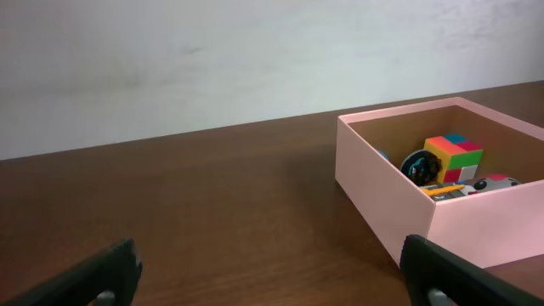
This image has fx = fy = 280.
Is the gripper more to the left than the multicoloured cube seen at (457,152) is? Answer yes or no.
yes
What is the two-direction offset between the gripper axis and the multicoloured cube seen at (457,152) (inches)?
9.6 to the right, then 3.4 down
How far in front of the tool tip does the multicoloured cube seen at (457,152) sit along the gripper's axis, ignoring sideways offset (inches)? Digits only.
10.1
